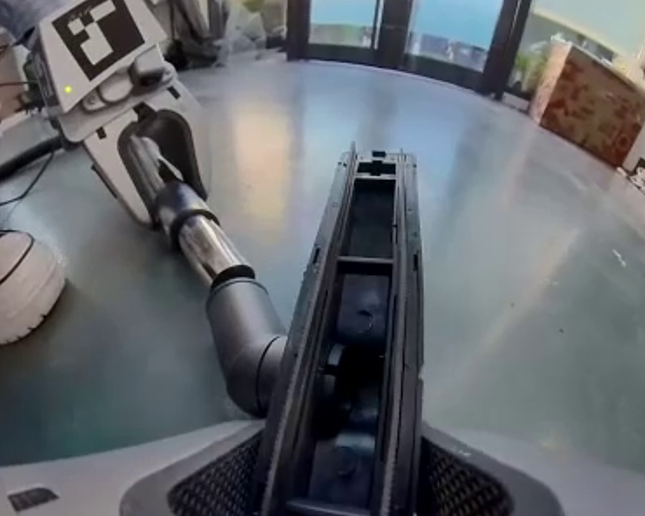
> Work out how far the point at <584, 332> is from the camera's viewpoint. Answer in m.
0.159 m.
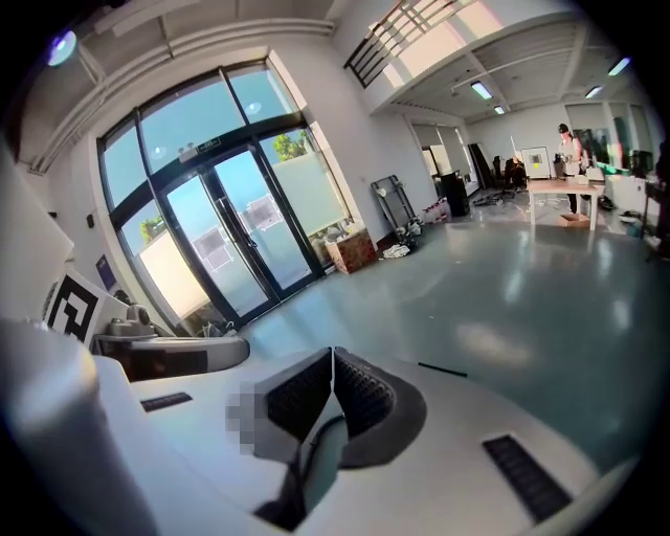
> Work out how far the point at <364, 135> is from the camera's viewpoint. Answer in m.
2.222 m.
